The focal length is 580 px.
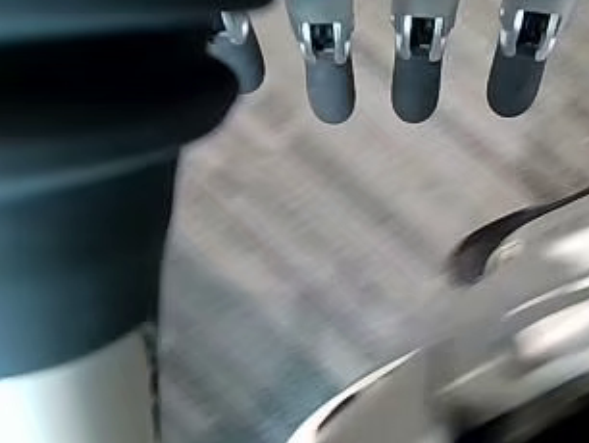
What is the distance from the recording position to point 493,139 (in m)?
0.555

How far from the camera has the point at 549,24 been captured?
0.408 feet

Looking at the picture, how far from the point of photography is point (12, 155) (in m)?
0.048

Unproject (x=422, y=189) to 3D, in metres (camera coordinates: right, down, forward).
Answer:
(0.131, -0.032, 0.582)

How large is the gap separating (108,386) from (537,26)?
11.4 centimetres

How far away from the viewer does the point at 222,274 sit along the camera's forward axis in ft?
2.160

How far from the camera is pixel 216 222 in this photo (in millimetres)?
659

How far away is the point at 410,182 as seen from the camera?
23.07 inches

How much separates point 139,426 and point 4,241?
1.12 inches

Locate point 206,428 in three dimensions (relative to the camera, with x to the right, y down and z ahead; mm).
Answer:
(-97, 235, 665)

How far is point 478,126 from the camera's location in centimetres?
56.0

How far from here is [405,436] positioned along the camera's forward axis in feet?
0.491

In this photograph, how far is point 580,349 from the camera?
169mm

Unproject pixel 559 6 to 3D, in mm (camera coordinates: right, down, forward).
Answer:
(55, -45, 117)

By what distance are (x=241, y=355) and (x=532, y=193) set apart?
1.169 feet

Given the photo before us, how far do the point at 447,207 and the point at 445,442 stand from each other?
44.6 centimetres

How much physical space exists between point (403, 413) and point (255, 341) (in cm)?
50.2

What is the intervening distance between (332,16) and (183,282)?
1.846ft
